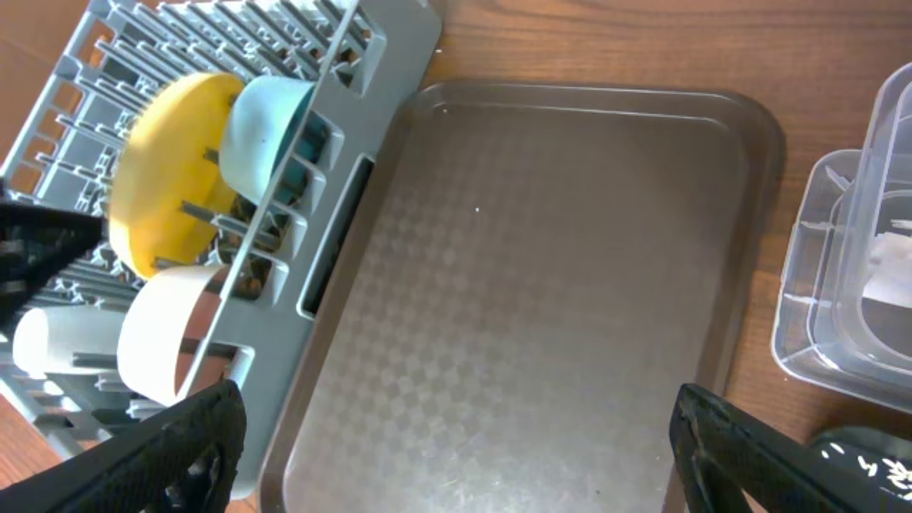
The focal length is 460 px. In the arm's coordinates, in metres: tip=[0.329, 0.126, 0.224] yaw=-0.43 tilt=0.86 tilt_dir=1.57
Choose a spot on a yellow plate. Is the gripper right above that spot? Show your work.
Yellow plate: at (166, 177)
Spot straight below the gripper: (611, 419)
Gap right in the picture ≈ -0.278 m
Gap up in the picture ≈ 0.164 m
Picture right, in the arm's axes = (cos(yaw), sin(yaw)) = (cos(-0.43), sin(-0.43)) = (0.909, -0.417)
Picture up, in the arm's axes = (-sin(yaw), cos(yaw)) = (0.417, 0.909)
Move = gap right × picture right + gap up × picture up = -0.278 × (0.909, -0.417) + 0.164 × (0.417, 0.909) = (-0.184, 0.265) m
Target = tip + move = (0.329, 0.126) + (-0.184, 0.265) = (0.145, 0.391) m
Distance to move = √((-0.184)² + 0.265²) = 0.323 m
Lined up (within 0.02 m)? 0.323 ≥ 0.02, so no
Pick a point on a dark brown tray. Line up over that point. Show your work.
Dark brown tray: at (536, 292)
Spot straight below the gripper: (611, 419)
Gap right in the picture ≈ -0.043 m
Gap up in the picture ≈ 0.086 m
Picture right, in the arm's axes = (cos(yaw), sin(yaw)) = (cos(-0.43), sin(-0.43)) = (0.909, -0.417)
Picture up, in the arm's axes = (-sin(yaw), cos(yaw)) = (0.417, 0.909)
Move = gap right × picture right + gap up × picture up = -0.043 × (0.909, -0.417) + 0.086 × (0.417, 0.909) = (-0.003, 0.096) m
Target = tip + move = (0.329, 0.126) + (-0.003, 0.096) = (0.326, 0.222) m
Distance to move = √((-0.003)² + 0.096²) = 0.096 m
Lined up before the move (within 0.02 m)? 0.096 ≥ 0.02, so no
